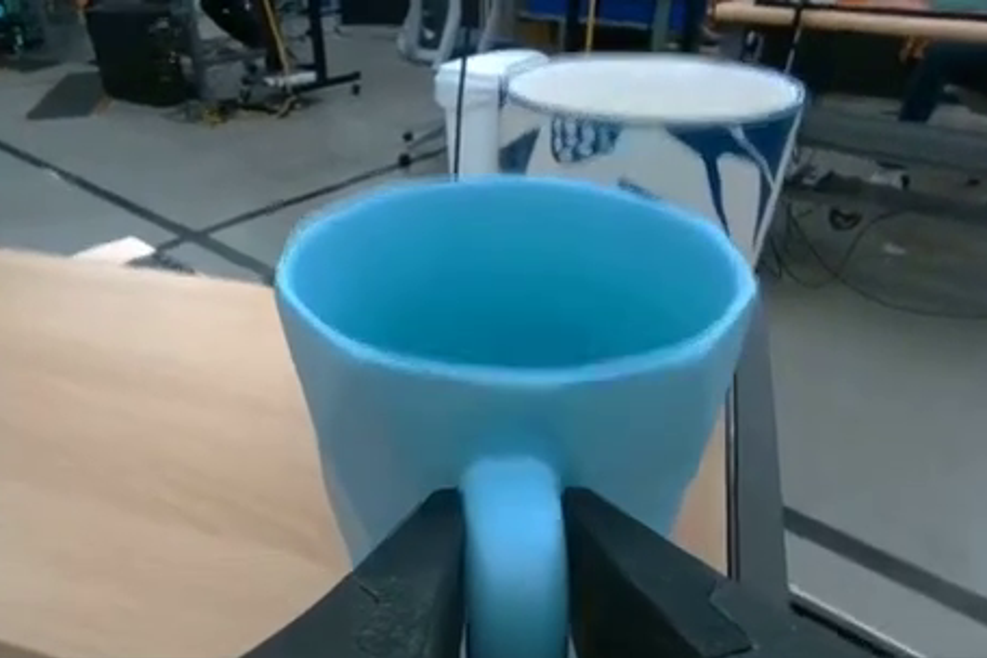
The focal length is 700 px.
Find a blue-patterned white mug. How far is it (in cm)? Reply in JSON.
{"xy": [665, 126], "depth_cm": 17.0}
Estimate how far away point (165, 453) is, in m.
0.239
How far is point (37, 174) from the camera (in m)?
3.397
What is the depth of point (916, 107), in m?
2.176
